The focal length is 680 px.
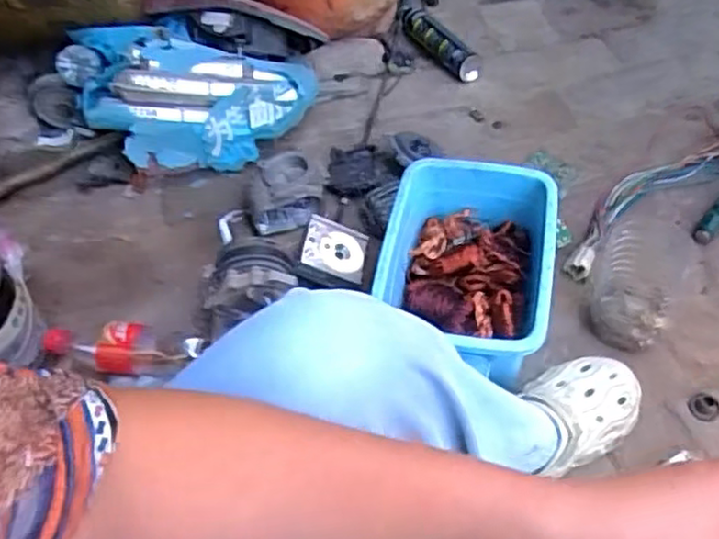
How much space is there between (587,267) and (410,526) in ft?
2.267

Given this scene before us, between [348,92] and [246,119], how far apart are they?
0.215 m

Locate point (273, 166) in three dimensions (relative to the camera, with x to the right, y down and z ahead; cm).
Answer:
(-12.9, -15.7, 104.2)

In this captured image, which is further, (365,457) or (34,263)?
(34,263)

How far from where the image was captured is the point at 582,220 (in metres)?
0.977

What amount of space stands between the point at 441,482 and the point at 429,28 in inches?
42.55

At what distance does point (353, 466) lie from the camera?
302 mm

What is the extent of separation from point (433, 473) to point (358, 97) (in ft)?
3.257

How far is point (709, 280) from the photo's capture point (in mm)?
897

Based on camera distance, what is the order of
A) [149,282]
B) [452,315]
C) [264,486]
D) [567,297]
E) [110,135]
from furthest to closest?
[110,135]
[149,282]
[567,297]
[452,315]
[264,486]

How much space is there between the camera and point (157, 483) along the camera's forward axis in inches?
12.12

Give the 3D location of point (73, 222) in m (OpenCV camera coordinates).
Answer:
(-0.443, -0.075, 1.104)

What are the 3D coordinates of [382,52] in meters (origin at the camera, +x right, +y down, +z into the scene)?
(0.043, -0.405, 1.255)

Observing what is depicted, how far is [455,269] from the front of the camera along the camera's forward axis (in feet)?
2.790

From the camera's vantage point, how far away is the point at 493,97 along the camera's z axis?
1.141 metres

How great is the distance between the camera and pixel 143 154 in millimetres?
1060

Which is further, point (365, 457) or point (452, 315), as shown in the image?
point (452, 315)

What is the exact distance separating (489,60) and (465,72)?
0.229ft

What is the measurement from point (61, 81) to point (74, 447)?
1.024m

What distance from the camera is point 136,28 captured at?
1083 millimetres

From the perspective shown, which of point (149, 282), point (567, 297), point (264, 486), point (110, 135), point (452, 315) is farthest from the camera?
point (110, 135)

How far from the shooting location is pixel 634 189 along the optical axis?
38.75 inches

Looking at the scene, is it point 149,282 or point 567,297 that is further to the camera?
point 149,282
